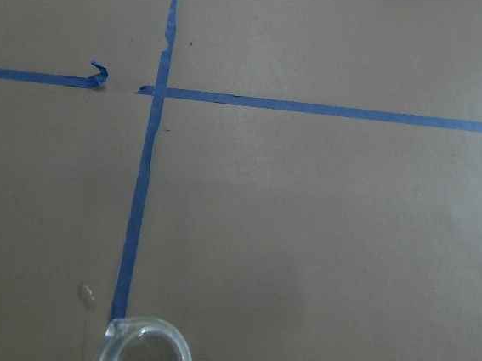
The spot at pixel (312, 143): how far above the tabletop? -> roughly 0mm
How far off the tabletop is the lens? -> roughly 290mm
